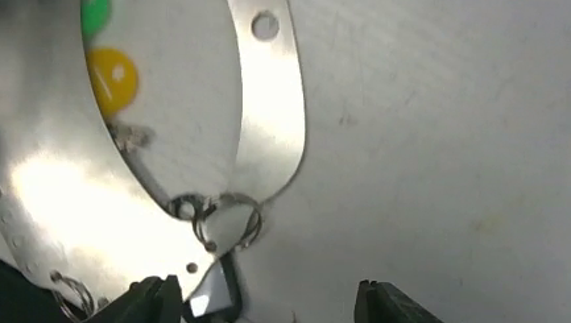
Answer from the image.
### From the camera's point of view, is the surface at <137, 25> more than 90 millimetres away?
yes

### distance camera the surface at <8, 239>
209 millimetres

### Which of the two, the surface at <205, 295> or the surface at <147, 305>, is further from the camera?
the surface at <205, 295>

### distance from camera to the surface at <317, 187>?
193 millimetres

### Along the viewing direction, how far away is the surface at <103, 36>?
201 millimetres

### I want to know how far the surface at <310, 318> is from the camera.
195 millimetres

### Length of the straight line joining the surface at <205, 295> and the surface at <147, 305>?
83 millimetres

